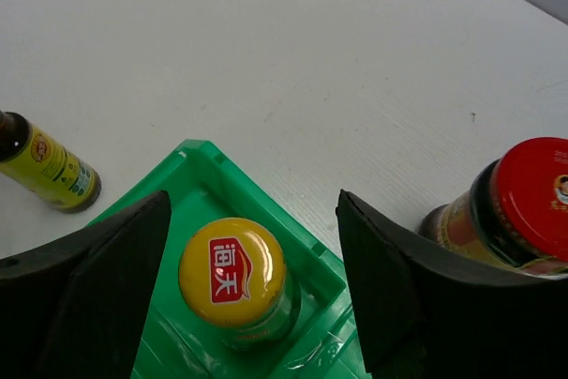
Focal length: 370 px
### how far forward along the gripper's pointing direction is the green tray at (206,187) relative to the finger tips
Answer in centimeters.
10.1 cm.

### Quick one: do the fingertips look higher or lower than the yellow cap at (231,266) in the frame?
Higher.

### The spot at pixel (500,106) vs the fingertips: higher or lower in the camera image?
Higher.

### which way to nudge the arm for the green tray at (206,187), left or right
Left.

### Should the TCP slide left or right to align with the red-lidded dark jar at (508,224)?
Right.

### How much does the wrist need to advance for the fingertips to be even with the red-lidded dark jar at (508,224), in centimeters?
0.6 cm.

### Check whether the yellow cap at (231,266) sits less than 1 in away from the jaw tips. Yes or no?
No.

